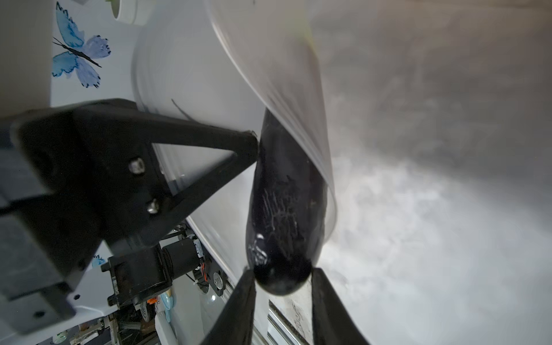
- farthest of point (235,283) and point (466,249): point (235,283)
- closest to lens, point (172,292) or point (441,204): point (441,204)
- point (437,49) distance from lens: 13.1 cm
